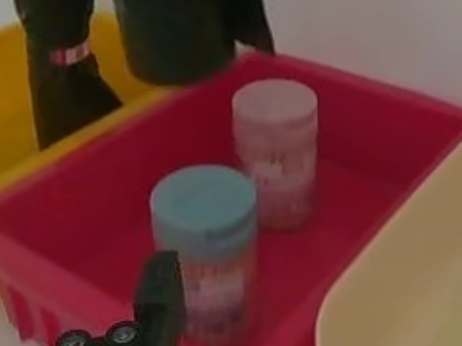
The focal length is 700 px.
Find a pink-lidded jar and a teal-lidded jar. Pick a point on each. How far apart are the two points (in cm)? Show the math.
Pink-lidded jar: pixel (275, 109), depth ≈ 39.8 cm
Teal-lidded jar: pixel (204, 205), depth ≈ 31.9 cm
Offset across the image ≈ 5.4 cm
Depth offset = 39.8 - 31.9 = 7.9 cm
Distance = √(offset across the image² + depth offset²) = √(5.4² + 7.9²) = 9.6 cm
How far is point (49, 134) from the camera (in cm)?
46.4
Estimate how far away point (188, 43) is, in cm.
26.5
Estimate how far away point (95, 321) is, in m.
0.28
